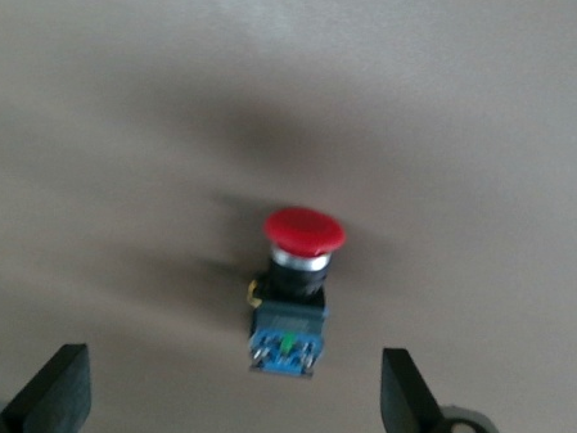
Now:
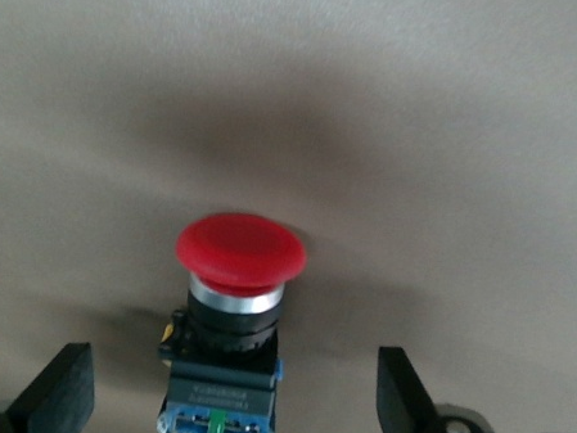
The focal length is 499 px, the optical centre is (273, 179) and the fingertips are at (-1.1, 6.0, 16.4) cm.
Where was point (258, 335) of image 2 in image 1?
[315, 284]
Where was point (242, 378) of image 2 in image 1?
[305, 312]
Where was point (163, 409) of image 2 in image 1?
[253, 333]
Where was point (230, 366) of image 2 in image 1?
[298, 304]
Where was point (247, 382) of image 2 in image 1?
[308, 314]
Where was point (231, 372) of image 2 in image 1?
[298, 308]
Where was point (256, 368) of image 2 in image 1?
[314, 305]
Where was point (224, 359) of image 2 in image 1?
[294, 299]
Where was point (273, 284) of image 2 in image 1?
[325, 251]
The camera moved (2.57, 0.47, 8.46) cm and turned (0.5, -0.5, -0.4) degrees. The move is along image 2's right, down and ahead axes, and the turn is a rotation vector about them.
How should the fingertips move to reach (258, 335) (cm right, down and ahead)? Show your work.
In image 1: (315, 284)
Lens distortion: small
With the camera's turn undone = (315, 284) rotated by (-0.5, 0.5, 0.4) degrees = (319, 289)
Shift in x = 319 − 258 = 61 px
Pixels from centre = 319 − 273 = 46 px
Depth = (focal length × move right − pixels from centre × move ahead) ÷ shift = (499 × 2.57 − 46 × 8.46) ÷ 61 = (1282.43 − 389.16) ÷ 61 = 893.27 ÷ 61 = 14.6 cm
Right of the camera = (x − centre x) × depth ÷ focal length = (258 − 273) × 14.6 ÷ 499 = -0.4 cm
Down from the camera = (y − centre y) × depth ÷ focal length = (335 − 179) × 14.6 ÷ 499 = 4.6 cm
Offset = (right, down, depth) − fingertips = (-0.4, 4.6, 14.6) − (-1.1, 6.0, 16.4) = (0.7, -1.4, -1.8) cm
Is that point where the fingertips would close? maybe
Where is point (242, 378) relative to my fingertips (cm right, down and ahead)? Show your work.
In image 1: (305, 312)
Lens distortion: small
With the camera's turn undone = (305, 312) rotated by (-0.5, 0.5, 0.4) degrees = (309, 317)
Shift in x = 309 − 242 = 67 px
Pixels from centre = 309 − 273 = 36 px
Depth = (focal length × move right − pixels from centre × move ahead) ÷ shift = (499 × 2.57 − 36 × 8.46) ÷ 67 = (1282.43 − 304.56) ÷ 67 = 977.87 ÷ 67 = 14.6 cm
Right of the camera = (x − centre x) × depth ÷ focal length = (242 − 273) × 14.6 ÷ 499 = -0.9 cm
Down from the camera = (y − centre y) × depth ÷ focal length = (378 − 179) × 14.6 ÷ 499 = 5.8 cm
Offset = (right, down, depth) − fingertips = (-0.9, 5.8, 14.6) − (-1.1, 6.0, 16.4) = (0.2, -0.2, -1.8) cm
Is that point where the fingertips would close? yes
